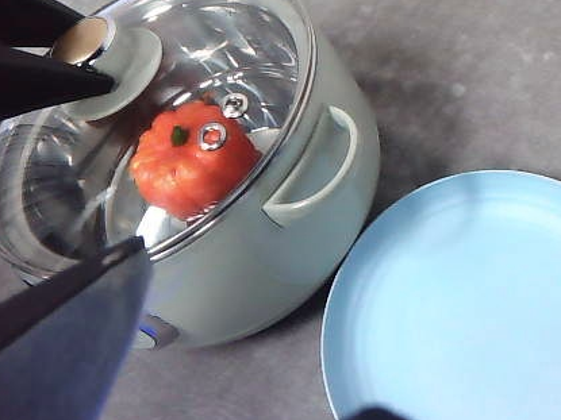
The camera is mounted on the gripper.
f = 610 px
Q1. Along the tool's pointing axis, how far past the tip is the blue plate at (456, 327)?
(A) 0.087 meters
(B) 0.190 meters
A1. B

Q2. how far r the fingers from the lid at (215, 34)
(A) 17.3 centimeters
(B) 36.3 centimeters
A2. B

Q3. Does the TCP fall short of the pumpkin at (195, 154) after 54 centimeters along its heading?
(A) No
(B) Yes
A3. A

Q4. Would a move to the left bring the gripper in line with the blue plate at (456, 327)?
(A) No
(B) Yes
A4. A

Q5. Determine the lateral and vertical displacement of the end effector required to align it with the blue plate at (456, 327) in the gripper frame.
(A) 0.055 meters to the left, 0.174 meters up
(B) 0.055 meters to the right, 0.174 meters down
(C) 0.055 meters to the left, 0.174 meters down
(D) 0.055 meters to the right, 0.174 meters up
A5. B

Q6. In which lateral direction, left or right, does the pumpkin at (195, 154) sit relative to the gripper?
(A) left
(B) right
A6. A

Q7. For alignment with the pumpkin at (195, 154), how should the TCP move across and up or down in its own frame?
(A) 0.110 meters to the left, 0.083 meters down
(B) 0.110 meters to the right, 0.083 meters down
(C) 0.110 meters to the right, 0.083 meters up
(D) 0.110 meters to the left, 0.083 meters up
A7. A

